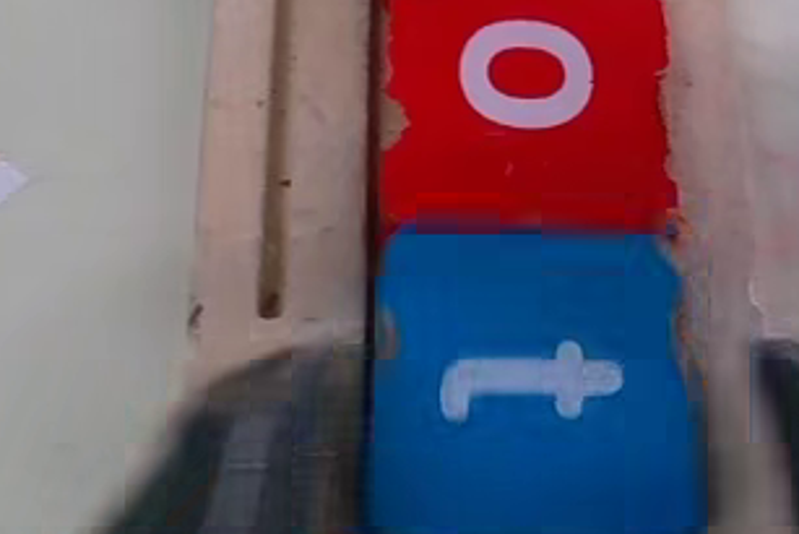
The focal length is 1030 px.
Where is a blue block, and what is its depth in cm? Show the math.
Location: (537, 420)
Endpoints: (373, 397), (690, 397)
Size in pixels = 690 − 373 = 317 px
Actual size ≈ 2.9 cm
Distance from the camera = focal length × actual size ÷ size in pixels = 1030 × 2.9 ÷ 317 = 9.4 cm
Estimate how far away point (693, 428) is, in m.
0.095
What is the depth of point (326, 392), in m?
0.103
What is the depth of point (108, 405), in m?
0.112
